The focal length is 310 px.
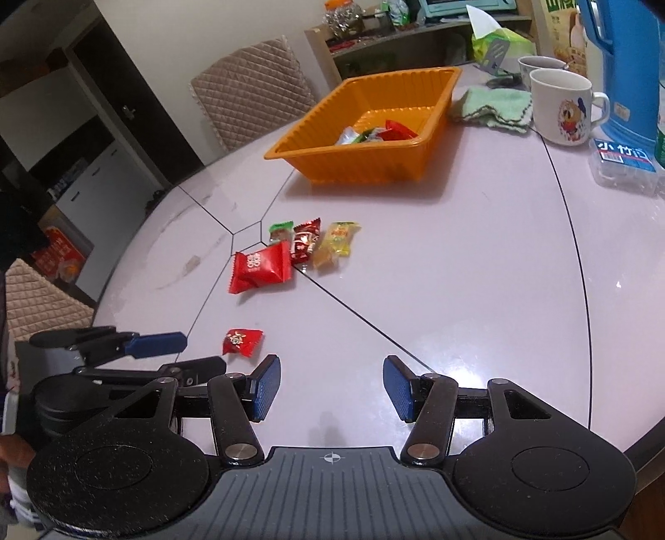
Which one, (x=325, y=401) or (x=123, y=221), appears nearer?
(x=325, y=401)

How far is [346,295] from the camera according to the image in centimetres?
27.5

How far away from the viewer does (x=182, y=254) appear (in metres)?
0.440

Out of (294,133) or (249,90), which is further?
(249,90)

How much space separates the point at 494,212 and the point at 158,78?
151.5 centimetres

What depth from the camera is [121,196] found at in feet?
7.436

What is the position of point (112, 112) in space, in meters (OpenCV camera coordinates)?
(-2.197, -1.747, 2.148)

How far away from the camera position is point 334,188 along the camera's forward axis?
0.381m

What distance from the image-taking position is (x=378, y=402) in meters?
0.207

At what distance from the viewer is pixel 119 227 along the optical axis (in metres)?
2.189

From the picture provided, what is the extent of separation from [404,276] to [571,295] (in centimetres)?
14.5

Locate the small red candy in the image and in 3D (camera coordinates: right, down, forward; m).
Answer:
(242,342), at (-0.079, 0.048, 0.264)

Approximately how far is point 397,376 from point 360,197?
278mm

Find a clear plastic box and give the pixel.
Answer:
(624, 166)

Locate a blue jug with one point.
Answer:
(624, 62)

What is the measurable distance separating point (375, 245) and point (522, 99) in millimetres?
339

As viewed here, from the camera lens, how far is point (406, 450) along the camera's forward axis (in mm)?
57

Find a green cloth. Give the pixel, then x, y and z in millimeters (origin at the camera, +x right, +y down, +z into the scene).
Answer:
(495, 106), at (223, -247, 328)

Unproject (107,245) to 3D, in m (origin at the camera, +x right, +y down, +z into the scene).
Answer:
(-1.800, -0.332, 1.997)

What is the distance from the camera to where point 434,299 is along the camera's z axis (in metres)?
0.238

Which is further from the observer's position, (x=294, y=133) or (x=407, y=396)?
(x=294, y=133)
